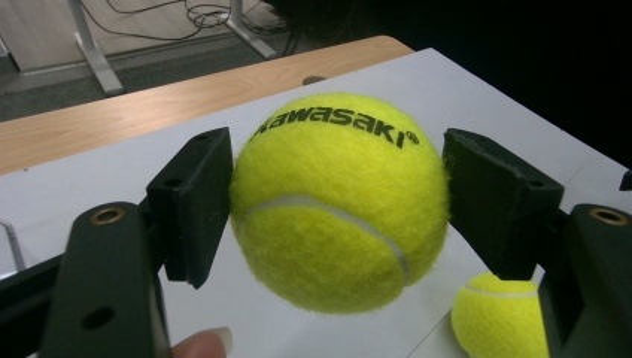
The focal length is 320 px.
Input: Check whether the width of the held ball at (339, 202) is under 4 centimetres.
Output: No.
Input: What's the depth to the held ball at (339, 202), in cm?
Output: 6.6
